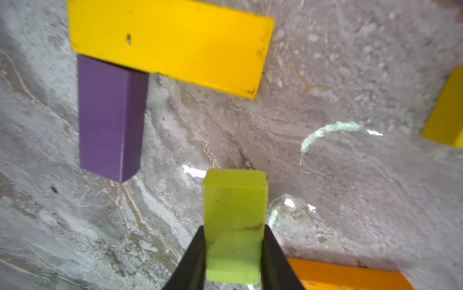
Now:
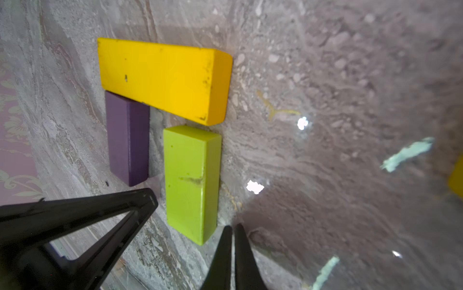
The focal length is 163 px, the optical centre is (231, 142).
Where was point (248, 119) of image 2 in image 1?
[282, 95]
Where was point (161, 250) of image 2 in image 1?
[155, 250]
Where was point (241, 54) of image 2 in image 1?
[280, 30]
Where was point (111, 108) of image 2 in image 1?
[90, 80]
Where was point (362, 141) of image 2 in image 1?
[375, 110]
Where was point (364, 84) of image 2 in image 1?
[382, 67]
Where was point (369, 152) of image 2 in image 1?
[378, 118]
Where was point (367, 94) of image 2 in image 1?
[383, 74]
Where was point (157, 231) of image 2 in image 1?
[150, 230]
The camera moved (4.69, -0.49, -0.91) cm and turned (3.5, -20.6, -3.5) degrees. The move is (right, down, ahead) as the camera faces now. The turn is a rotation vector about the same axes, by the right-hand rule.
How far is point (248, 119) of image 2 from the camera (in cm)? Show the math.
Same point in image 1: (282, 95)
Lens distortion: small
With the camera's turn undone = (282, 95) rotated by (-3.5, 20.6, 3.5) degrees = (360, 103)
Disparity in x = 360 − 248 = 112 px
Pixels from centre = 360 − 231 = 129 px
Depth = (focal length × move right − pixels from centre × move ahead) / disparity = (163 × 4.69 − 129 × (-0.91)) / 112 = (764.47 − (-117.39)) / 112 = 881.86 / 112 = 7.9 cm
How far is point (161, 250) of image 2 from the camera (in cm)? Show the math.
Same point in image 1: (155, 250)
Lens distortion: small, but non-square pixels can throw off triangulation
Depth ≈ 14.8 cm
